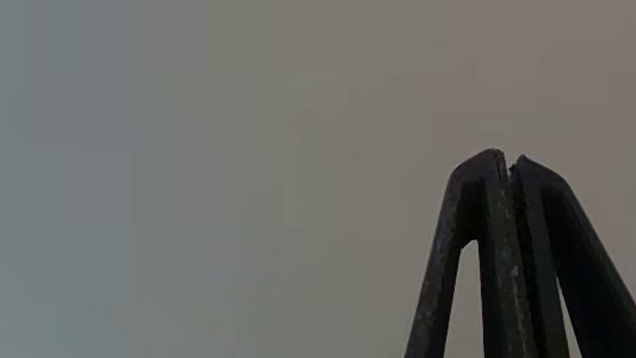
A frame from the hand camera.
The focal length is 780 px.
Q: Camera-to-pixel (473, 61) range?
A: 51.7 centimetres.
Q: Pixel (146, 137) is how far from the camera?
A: 59.9 centimetres.
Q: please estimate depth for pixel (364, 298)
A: 67.5 centimetres.
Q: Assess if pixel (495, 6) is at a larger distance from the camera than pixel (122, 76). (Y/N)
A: N.
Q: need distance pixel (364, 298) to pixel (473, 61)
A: 25.1 centimetres.
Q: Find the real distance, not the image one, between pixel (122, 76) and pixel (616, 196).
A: 36.9 centimetres.
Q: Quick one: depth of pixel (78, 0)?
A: 53.6 centimetres.
